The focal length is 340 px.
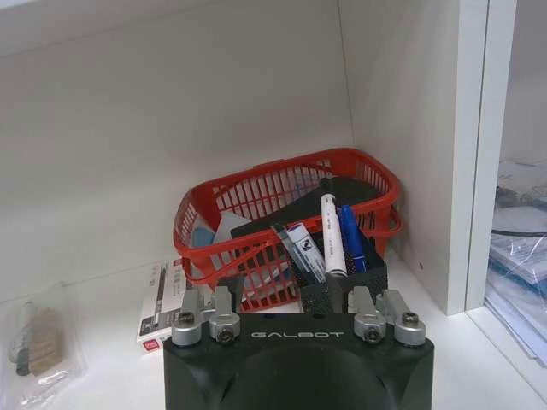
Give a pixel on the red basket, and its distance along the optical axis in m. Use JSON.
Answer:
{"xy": [282, 214], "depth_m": 0.457}

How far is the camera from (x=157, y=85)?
0.421 meters

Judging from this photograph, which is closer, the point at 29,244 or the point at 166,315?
the point at 166,315

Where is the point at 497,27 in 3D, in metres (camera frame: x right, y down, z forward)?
(0.146, -0.116, 0.212)

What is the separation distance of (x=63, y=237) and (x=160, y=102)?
0.843 feet

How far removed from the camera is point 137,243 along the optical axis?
20.48 inches

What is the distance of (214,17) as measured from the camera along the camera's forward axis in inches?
15.54

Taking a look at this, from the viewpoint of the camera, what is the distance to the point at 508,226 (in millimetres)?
340

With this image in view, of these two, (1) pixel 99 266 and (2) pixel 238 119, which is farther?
(1) pixel 99 266

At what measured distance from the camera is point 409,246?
381 mm

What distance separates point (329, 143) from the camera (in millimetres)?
486

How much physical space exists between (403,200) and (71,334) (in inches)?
17.33

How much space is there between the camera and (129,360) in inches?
14.79

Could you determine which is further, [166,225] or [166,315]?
[166,225]

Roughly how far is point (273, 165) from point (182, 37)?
7.82 inches

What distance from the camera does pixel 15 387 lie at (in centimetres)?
37.2

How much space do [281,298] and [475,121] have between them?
0.267 m

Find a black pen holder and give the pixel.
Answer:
(369,280)

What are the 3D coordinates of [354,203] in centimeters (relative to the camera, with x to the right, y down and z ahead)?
(9.6, -0.5, 37.6)
